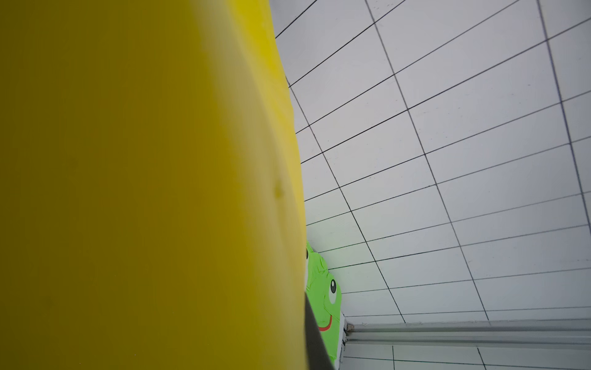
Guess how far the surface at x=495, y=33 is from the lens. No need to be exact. Approximately 277 mm
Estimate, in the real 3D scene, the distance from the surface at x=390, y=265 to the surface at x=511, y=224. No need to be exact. Approximately 215 mm
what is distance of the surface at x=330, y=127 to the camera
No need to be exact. Approximately 397 mm
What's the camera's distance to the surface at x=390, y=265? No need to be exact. Approximately 458 mm
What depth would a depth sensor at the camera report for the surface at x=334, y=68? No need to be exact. Approximately 358 mm
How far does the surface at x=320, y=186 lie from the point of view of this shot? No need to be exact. Approximately 447 mm
